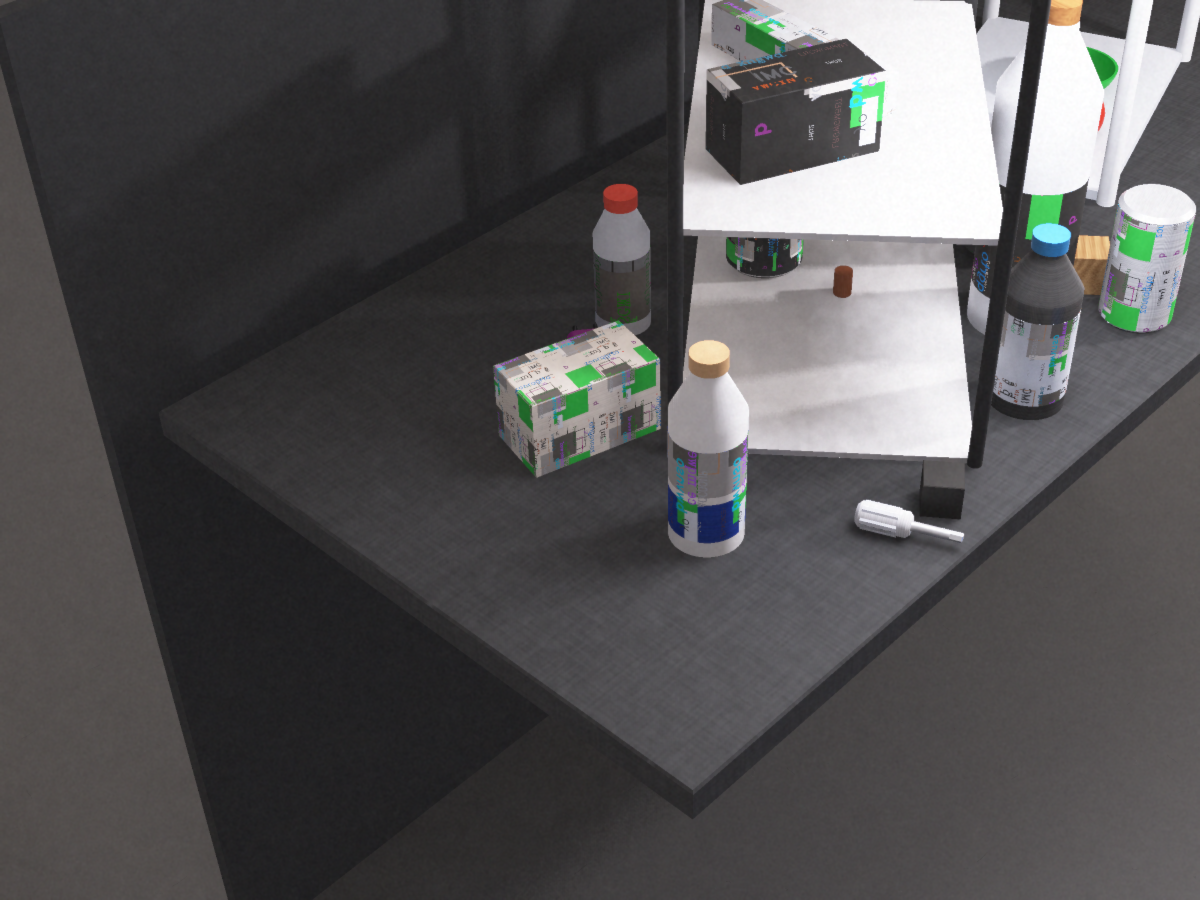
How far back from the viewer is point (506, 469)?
1424mm

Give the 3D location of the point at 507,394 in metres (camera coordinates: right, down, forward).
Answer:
(-0.077, -0.046, 1.405)

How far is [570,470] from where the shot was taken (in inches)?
55.94

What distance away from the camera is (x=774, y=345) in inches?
60.68

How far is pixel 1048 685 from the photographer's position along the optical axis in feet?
7.874

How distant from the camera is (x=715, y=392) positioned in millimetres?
1250

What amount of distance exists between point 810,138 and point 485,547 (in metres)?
0.414

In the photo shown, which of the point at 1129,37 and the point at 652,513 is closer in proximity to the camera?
the point at 652,513

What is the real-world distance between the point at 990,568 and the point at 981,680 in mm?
236

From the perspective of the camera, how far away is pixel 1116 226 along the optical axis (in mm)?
1509

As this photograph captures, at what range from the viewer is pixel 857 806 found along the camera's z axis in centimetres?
224.3

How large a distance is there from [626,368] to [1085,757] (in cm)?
119.8

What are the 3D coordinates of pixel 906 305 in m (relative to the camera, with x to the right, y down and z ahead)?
(0.286, -0.135, 1.585)

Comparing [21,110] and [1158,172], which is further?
[1158,172]

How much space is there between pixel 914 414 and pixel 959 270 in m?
0.243

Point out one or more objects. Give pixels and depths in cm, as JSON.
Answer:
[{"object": "box", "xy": [794, 110], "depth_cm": 132.4}]

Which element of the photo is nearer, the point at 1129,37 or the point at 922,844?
the point at 1129,37

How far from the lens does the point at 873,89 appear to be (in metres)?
1.342
